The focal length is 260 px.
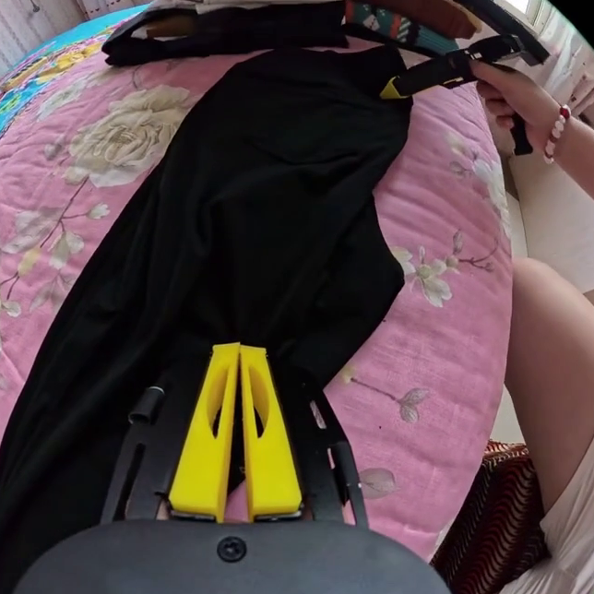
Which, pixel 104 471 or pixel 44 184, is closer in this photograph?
pixel 104 471

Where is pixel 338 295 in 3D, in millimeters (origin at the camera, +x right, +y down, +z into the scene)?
(31, -2, 198)

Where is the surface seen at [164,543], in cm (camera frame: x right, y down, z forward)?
(-2.5, 5.0, 3.3)

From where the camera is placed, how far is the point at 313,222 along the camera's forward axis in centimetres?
21.7

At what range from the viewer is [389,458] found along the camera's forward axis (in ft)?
0.54

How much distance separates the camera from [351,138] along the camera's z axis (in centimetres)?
26.6

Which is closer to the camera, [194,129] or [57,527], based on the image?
[57,527]

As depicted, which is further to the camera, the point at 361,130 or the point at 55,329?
the point at 361,130

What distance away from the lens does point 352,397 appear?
0.18m

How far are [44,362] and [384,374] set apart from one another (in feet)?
0.96

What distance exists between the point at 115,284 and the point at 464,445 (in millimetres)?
333

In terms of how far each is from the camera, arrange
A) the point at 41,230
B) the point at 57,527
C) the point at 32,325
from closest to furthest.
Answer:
the point at 57,527 → the point at 32,325 → the point at 41,230

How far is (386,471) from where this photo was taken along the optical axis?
0.529 ft

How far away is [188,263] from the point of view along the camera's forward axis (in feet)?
0.61

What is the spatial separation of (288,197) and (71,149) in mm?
328

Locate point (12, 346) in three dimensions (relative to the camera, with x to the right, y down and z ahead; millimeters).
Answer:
(-287, 35, 157)

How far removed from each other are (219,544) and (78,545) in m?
0.03

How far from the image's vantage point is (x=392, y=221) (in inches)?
9.29

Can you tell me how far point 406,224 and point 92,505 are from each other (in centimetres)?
37.0

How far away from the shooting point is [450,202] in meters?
0.26

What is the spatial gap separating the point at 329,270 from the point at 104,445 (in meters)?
0.23

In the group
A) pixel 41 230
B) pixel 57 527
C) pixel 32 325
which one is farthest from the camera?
pixel 41 230

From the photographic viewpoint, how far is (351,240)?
21.7 centimetres
